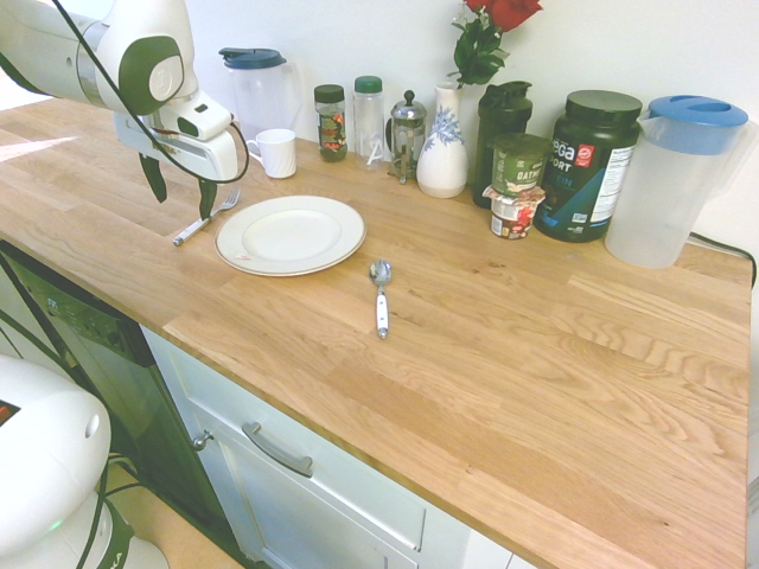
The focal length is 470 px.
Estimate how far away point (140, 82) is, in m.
0.518
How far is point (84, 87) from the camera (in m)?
0.519
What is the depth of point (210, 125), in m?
0.640
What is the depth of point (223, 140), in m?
0.670
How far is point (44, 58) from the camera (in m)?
0.505
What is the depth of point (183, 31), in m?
0.583
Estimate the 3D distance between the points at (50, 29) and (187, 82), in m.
0.160
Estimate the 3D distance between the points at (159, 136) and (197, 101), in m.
0.092
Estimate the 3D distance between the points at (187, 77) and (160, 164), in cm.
18.6
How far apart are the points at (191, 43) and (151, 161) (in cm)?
21.5
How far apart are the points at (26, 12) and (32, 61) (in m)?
0.047
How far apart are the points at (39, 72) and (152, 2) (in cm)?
14.6
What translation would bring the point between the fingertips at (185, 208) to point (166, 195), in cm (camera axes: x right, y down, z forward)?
-3.4, -2.3, 0.3
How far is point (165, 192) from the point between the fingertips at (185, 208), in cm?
4.3
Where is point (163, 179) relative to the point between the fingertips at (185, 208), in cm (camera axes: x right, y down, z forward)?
-2.9, -4.4, -2.1
